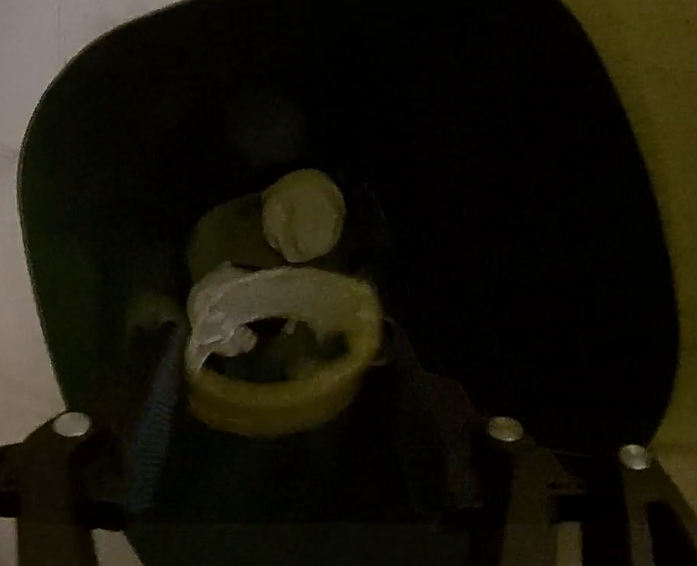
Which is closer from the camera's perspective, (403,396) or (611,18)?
(403,396)

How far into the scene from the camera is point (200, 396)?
0.101 metres

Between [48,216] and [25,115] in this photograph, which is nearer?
[48,216]

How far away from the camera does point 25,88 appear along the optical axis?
0.349 m

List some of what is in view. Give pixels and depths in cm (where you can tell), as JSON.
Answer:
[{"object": "bin", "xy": [519, 167], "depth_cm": 22.1}, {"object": "tape roll", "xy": [280, 367]}]

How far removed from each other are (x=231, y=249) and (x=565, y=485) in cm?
33.2

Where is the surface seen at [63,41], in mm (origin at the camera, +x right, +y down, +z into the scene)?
(-274, -230, 355)

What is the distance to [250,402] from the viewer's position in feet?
0.331

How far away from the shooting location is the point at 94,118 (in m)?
0.137

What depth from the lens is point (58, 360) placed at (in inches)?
4.28

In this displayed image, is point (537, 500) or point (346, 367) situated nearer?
point (537, 500)

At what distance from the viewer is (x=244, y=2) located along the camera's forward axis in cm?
13.6

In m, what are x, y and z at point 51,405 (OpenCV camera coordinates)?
(-0.265, 0.123, 0.365)

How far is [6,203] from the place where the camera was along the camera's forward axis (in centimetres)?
35.0

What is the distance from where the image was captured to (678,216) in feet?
0.517

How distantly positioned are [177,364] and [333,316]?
4.1cm

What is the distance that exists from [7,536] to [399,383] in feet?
1.676

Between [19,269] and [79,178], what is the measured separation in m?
0.297
